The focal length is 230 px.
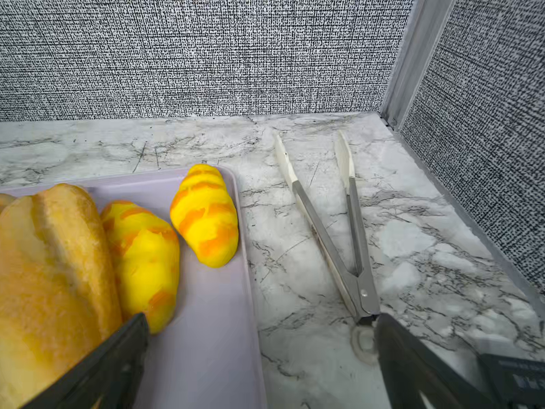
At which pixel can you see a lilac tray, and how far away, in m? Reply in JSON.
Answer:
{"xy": [215, 336], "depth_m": 0.169}

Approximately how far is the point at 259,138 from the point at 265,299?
0.776ft

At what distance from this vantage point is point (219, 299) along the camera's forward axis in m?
0.187

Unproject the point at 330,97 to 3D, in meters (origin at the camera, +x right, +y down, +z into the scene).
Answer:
(0.104, -0.182, 0.415)

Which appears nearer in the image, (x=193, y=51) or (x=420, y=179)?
(x=420, y=179)

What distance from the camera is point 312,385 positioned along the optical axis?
155mm

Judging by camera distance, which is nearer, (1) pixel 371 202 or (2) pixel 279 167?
(1) pixel 371 202

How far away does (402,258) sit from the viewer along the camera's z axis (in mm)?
219

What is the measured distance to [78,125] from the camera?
1.230 ft

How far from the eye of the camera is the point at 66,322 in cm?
11.6

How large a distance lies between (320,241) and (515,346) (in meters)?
0.150

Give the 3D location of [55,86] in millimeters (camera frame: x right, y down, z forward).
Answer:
(-388, -198, 388)

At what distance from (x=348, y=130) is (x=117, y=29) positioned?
0.392m

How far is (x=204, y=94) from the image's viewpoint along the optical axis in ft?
1.295

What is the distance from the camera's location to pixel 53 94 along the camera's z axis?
396 millimetres

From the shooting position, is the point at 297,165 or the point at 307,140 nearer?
the point at 297,165

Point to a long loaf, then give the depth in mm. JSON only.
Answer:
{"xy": [48, 269], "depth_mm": 128}

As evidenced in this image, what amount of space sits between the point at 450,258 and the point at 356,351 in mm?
128

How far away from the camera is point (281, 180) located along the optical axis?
0.952ft
